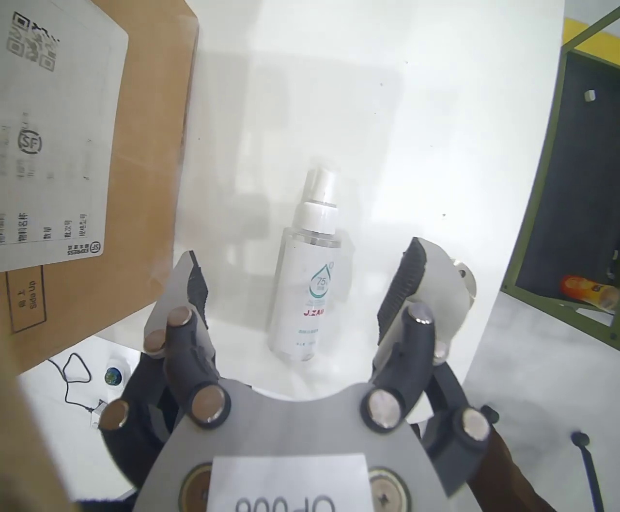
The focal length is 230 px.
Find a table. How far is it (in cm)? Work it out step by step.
Position in the image: (340, 97)
Edge pixels: (180, 185), (525, 205)
Span in pixels = √((525 - 180)² + (205 - 185)²) = 346 px
Real span ≈ 27.7 cm
Distance = focal length × real span / span in pixels = 230 × 27.7 / 346 = 18.4 cm
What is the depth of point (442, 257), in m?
0.087
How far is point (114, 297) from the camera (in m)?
0.155
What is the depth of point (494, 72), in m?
0.155
